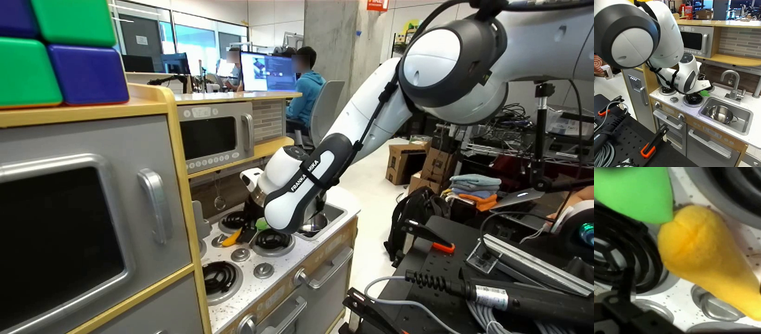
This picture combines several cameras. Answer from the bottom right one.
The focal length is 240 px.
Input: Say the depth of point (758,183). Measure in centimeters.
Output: 11.9 centimeters
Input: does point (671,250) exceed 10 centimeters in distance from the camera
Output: yes
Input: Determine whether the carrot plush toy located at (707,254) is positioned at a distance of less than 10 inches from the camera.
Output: yes
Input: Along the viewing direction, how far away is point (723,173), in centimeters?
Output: 12.1 centimeters
